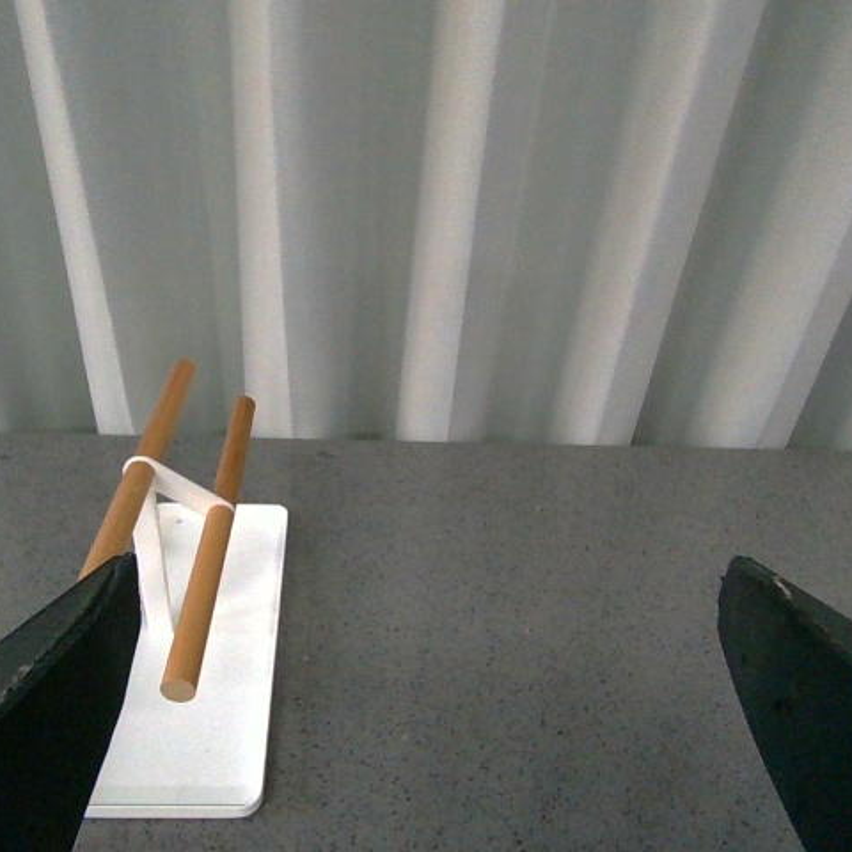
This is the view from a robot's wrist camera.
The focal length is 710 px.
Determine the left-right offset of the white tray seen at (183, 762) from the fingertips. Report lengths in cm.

Best guess: 10.4 cm to the left.

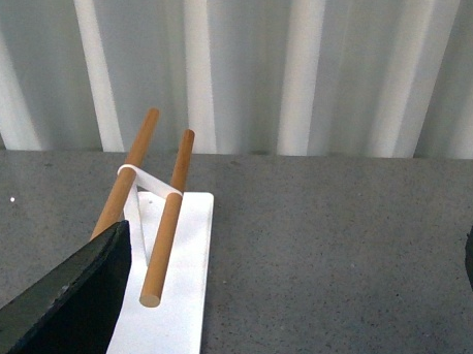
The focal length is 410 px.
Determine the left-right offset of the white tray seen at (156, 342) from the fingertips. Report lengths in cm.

Best guess: 10.2 cm to the left.

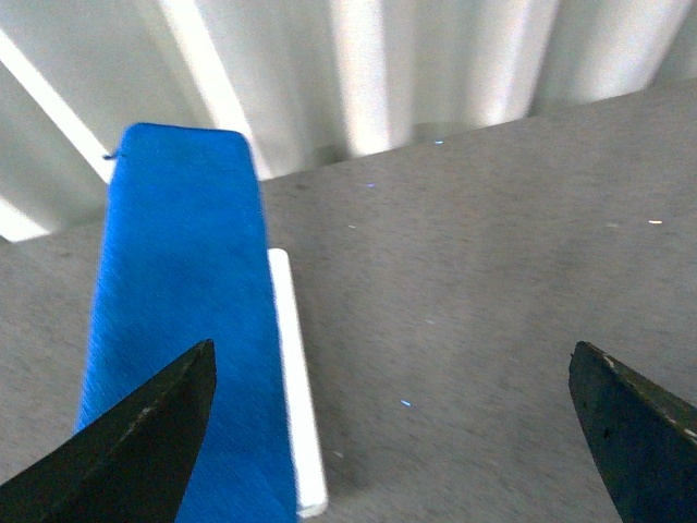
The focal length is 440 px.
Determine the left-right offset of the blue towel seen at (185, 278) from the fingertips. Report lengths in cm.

Best guess: 10.8 cm to the left.

